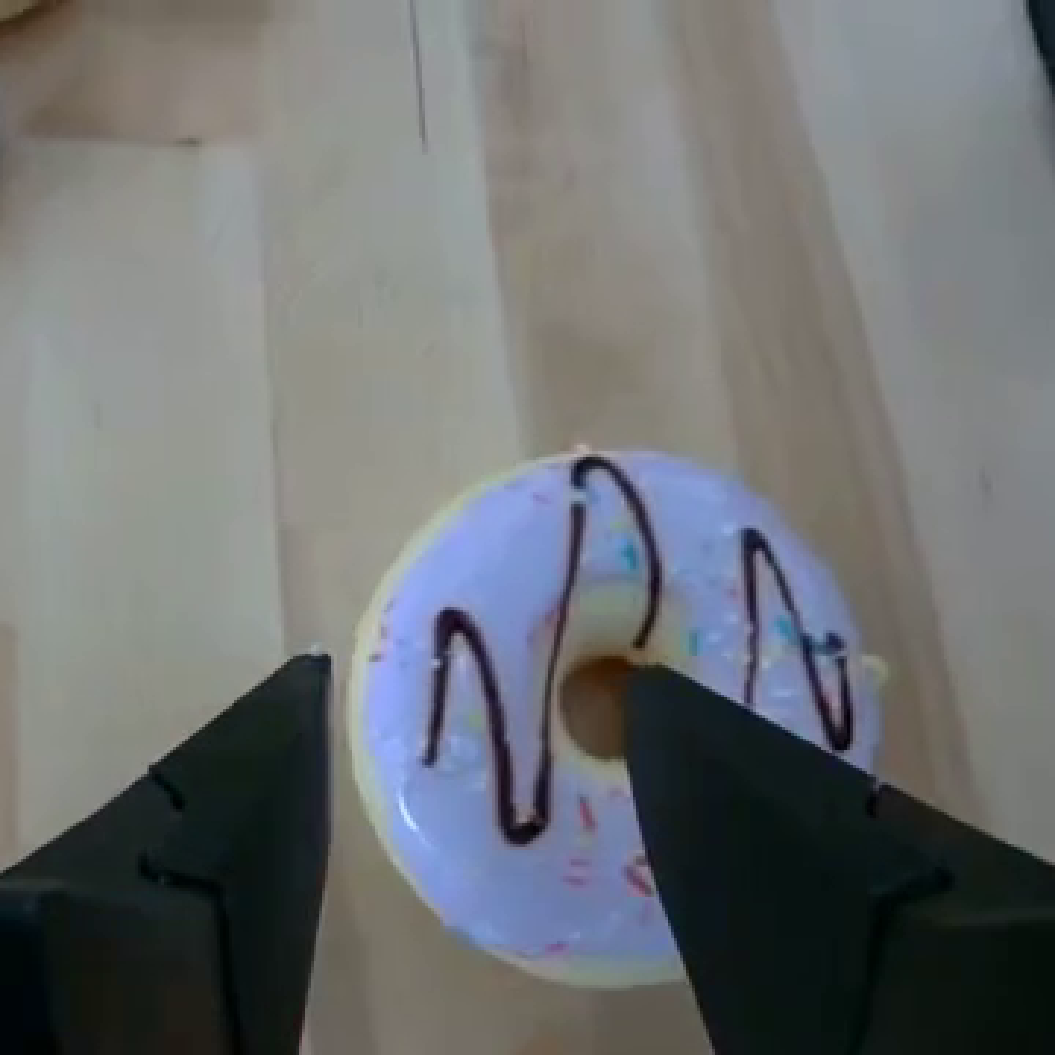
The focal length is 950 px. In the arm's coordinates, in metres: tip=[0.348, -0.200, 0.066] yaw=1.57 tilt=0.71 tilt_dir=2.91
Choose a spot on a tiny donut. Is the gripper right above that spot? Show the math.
Tiny donut: at (611, 561)
Going straight down, the gripper lands at: (448, 730)
Gap right in the image: about 0.024 m
Gap up in the image: about 0.025 m
Image right, in the arm's axes = (cos(yaw), sin(yaw)) = (cos(1.57), sin(1.57)) = (0.001, 1.000)
Image up, in the arm's axes = (-sin(yaw), cos(yaw)) = (-1.000, 0.001)
Move = gap right * image right + gap up * image up = 0.024 * (0.001, 1.000) + 0.025 * (-1.000, 0.001) = (-0.025, 0.024) m
Target = tip + move = (0.348, -0.200) + (-0.025, 0.024) = (0.323, -0.176) m
Length of the move = sqrt((-0.025)^2 + 0.024^2) = 0.035 m
Lined up (within 0.02 m)? 0.035 >= 0.02, so no
